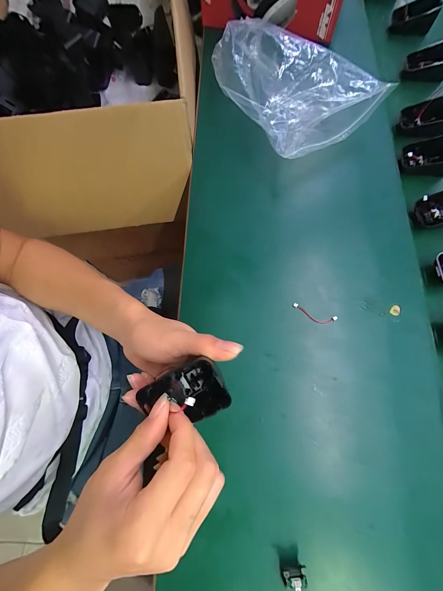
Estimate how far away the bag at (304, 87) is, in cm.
37.6
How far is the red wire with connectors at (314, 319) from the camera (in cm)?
30.0
